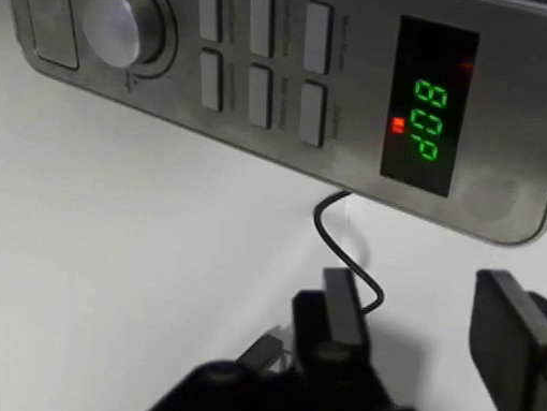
* **the lit green display grasp width (centimeters):** 2
* **the lit green display distance from lens (centimeters):** 23
* **the silver-grey microwave/the round dial farther from lens:** round dial
